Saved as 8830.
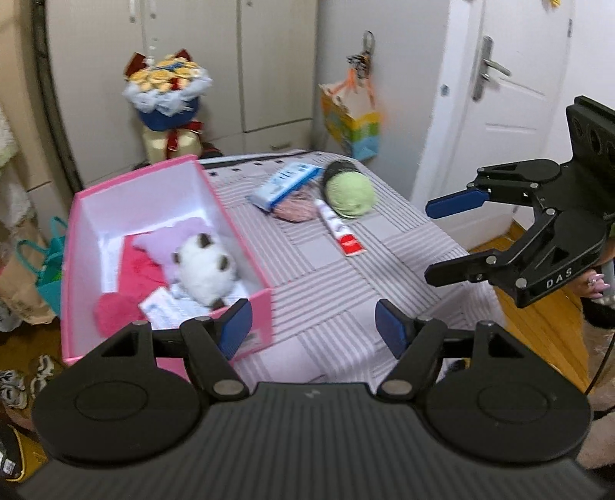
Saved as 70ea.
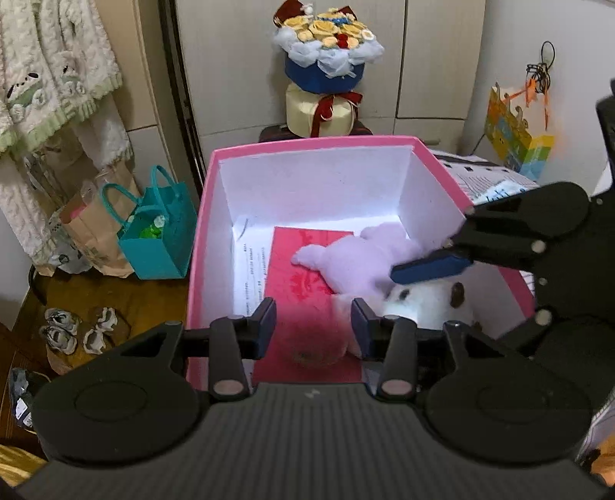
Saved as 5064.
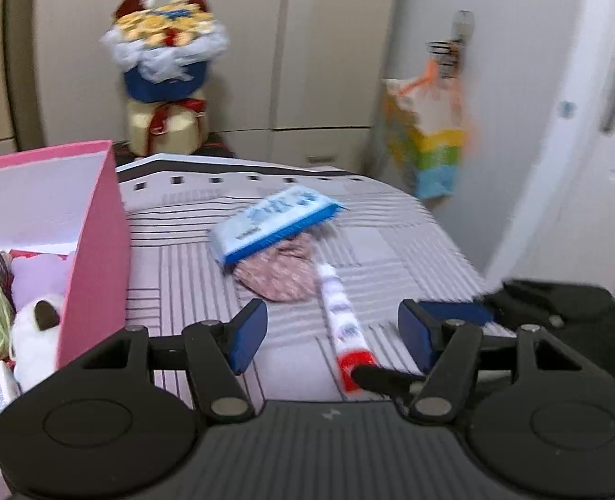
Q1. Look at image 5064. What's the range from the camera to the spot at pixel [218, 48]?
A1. Looks like 0.609 meters.

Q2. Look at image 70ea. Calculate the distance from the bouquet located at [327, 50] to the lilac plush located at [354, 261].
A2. Approximately 0.505 meters.

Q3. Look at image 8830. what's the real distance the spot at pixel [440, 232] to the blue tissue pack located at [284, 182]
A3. Roughly 0.296 meters in a straight line.

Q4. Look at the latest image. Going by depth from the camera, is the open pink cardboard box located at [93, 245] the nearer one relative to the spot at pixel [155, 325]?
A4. Yes

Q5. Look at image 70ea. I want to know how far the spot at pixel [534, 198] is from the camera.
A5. It's 0.126 meters away.

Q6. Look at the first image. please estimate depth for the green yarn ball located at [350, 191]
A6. Depth: 0.459 meters.

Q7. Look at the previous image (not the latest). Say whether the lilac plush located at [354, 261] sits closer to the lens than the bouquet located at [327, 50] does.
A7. Yes

